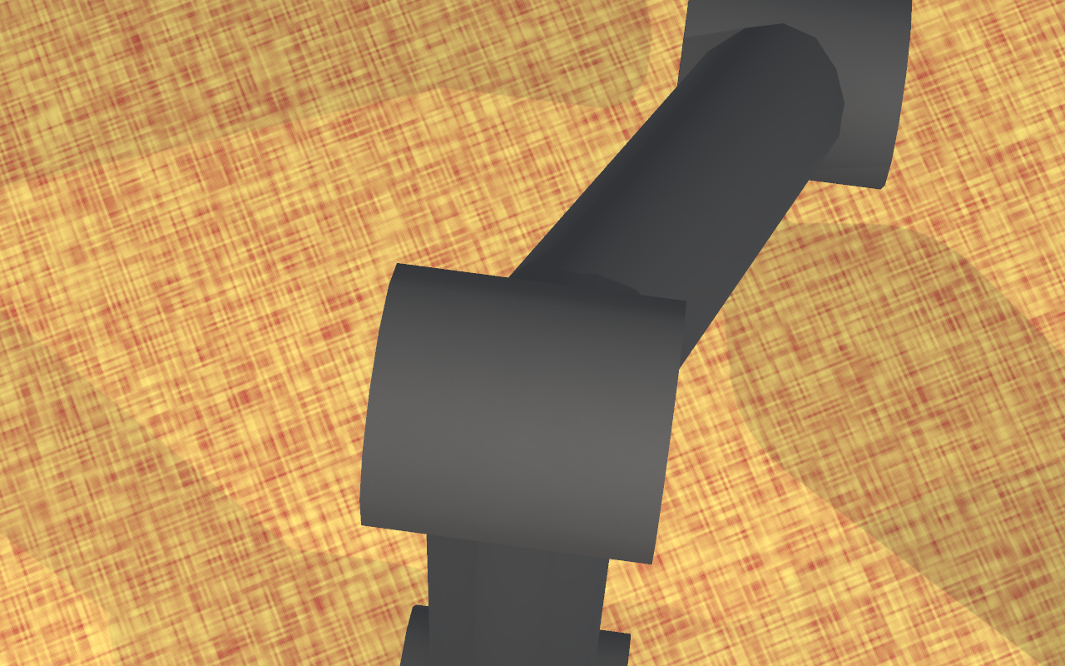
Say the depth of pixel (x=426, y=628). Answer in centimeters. 89.2
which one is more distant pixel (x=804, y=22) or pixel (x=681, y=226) pixel (x=804, y=22)
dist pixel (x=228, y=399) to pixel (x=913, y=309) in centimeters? 27.3
